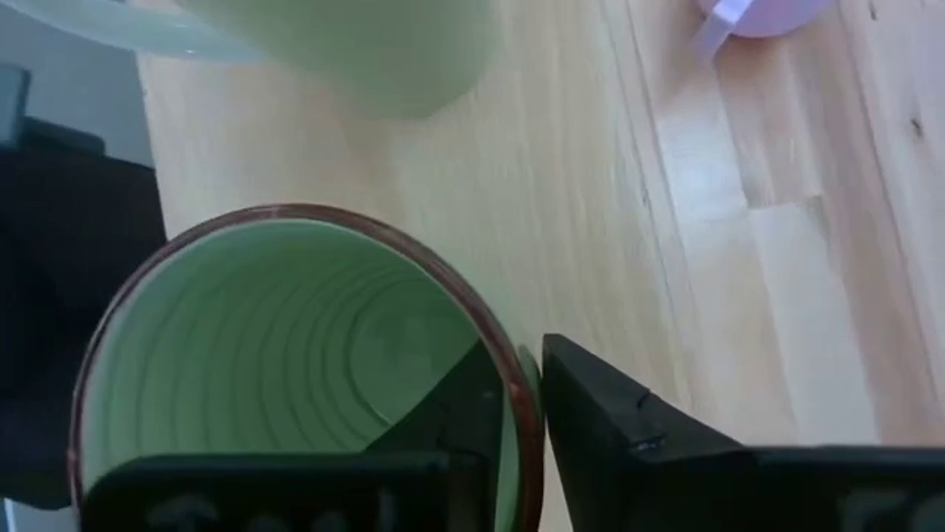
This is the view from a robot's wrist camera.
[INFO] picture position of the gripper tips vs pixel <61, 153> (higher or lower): lower
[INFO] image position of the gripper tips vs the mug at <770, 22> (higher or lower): lower
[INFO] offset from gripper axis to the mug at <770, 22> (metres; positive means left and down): [-0.17, -0.09]
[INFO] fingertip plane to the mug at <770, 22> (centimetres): 22
